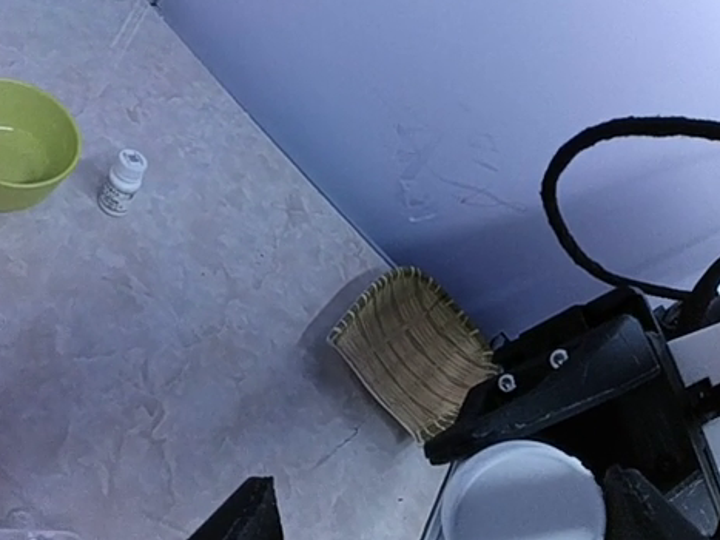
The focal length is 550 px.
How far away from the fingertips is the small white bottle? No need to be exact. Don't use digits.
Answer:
fifteen inches
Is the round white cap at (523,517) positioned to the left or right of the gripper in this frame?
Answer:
right
